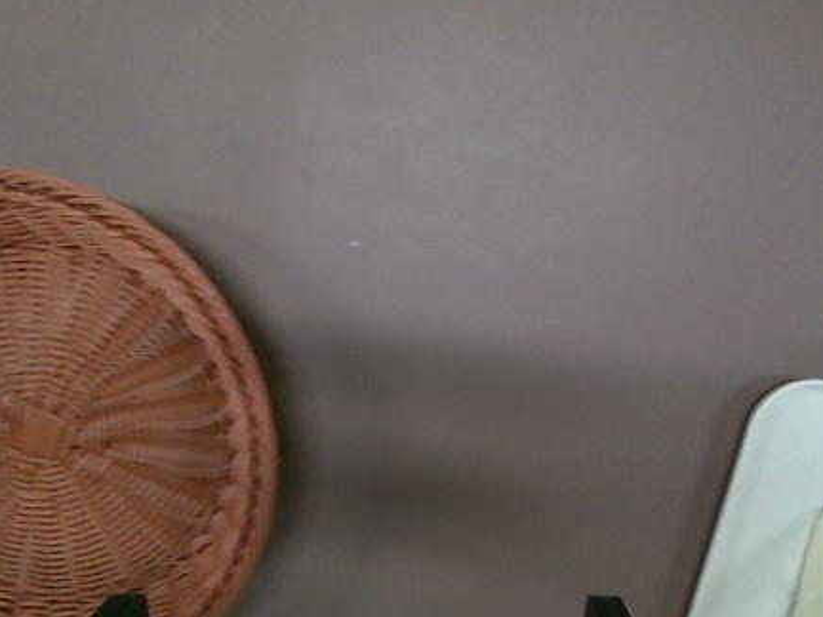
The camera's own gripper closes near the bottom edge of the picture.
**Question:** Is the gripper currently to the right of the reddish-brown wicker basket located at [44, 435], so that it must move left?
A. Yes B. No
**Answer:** A. Yes

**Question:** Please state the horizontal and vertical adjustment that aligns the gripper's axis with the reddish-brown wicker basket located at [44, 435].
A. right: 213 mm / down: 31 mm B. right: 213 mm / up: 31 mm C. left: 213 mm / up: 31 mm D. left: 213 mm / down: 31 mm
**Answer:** D. left: 213 mm / down: 31 mm

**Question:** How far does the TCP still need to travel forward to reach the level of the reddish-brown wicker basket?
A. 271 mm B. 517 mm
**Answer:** A. 271 mm

